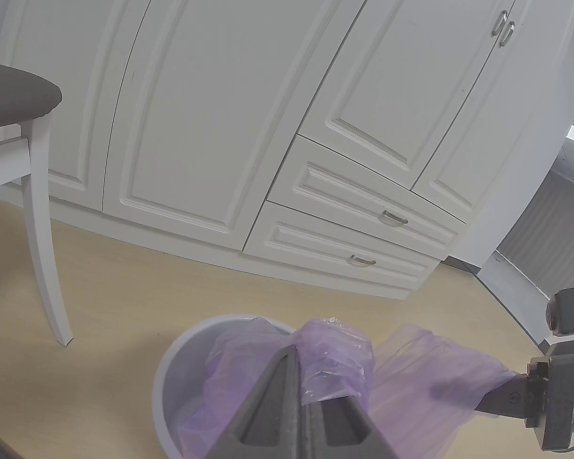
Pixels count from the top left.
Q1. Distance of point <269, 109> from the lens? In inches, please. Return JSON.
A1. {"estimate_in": 19.7}

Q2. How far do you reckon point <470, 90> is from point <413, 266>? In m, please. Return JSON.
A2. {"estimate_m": 0.662}

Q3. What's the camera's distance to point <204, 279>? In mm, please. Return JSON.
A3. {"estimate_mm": 661}

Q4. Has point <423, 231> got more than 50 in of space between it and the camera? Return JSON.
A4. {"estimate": false}

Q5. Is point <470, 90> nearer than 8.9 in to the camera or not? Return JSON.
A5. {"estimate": false}

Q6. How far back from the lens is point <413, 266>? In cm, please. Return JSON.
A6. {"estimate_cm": 88.8}

